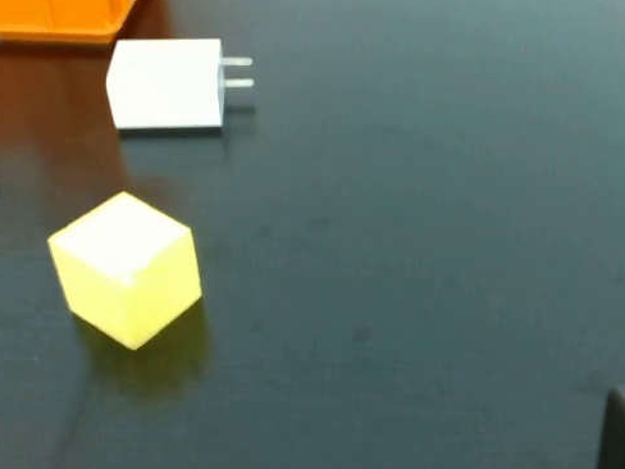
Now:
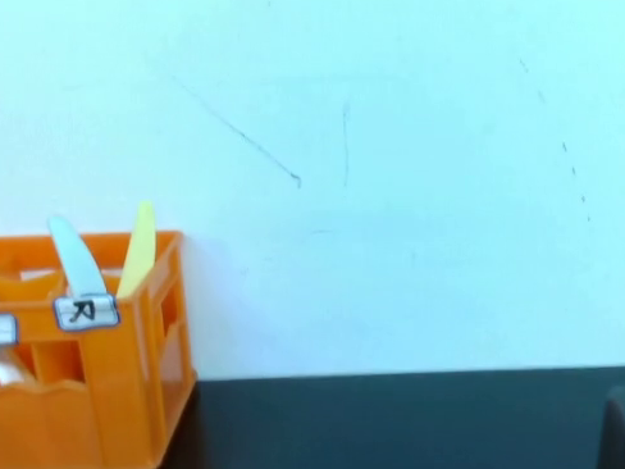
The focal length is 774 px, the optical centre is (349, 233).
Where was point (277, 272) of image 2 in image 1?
out of view
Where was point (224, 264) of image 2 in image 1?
out of view
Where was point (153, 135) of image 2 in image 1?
out of view
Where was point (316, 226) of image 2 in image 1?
out of view
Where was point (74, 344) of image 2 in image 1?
out of view
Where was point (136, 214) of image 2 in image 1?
out of view
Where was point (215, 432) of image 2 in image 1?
[184, 8]
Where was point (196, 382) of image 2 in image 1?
out of view
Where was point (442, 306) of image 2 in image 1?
out of view
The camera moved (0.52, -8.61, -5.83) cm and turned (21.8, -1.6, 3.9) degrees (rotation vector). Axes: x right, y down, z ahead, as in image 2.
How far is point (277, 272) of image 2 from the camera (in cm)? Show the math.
Same point in image 1: out of view, so can't triangulate
Depth ≈ 61.6 cm
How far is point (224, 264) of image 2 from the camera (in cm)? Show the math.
Same point in image 1: out of view, so can't triangulate
Depth ≈ 61.6 cm
